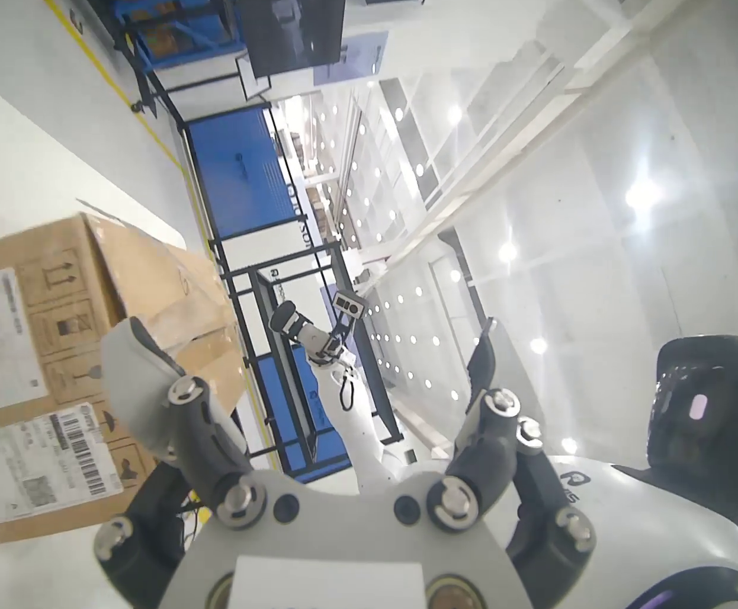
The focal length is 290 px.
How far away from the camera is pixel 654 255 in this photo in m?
3.826

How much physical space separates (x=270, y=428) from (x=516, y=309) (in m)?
4.412

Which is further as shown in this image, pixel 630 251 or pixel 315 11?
pixel 630 251

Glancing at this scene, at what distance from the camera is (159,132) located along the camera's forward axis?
2537 millimetres

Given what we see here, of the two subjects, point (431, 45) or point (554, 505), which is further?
point (431, 45)

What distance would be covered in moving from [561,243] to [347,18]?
416.9cm

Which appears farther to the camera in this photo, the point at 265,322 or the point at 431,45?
the point at 431,45

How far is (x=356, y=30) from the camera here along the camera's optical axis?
108.32 inches

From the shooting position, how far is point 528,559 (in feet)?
0.213

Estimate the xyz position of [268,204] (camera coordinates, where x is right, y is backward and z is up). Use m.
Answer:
(-1.188, -3.260, 1.177)

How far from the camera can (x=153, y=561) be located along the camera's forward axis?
0.060 meters

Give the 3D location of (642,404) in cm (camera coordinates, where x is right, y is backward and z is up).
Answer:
(370.8, -380.4, -135.4)

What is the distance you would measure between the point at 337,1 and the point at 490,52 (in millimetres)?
2553

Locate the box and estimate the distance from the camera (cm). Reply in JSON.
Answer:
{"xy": [47, 346], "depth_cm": 17.6}

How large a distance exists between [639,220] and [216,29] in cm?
545.1

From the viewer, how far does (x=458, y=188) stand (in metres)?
4.912

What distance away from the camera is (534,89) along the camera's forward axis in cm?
396.5

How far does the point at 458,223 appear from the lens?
5721mm
